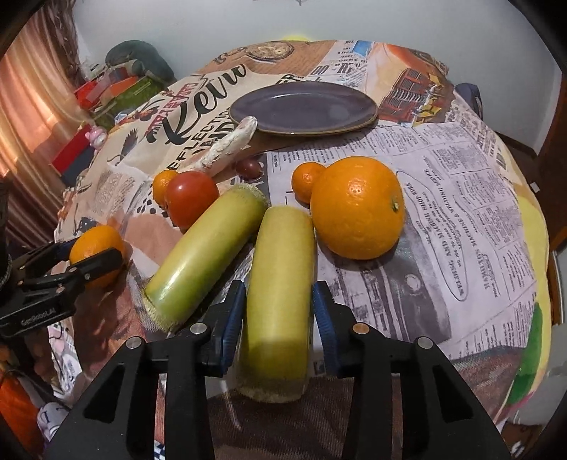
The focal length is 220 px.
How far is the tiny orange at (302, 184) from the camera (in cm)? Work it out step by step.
Physical size ≈ 3.2 cm
Endpoints: (296, 198), (313, 162)
Size in the image = √((313 - 296)² + (198 - 162)²) = 40 px
Depth = focal length × physical size / size in the image = 220 × 3.2 / 40 = 17.6 cm
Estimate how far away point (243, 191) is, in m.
0.153
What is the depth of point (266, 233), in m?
0.130
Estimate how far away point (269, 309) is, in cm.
10.1
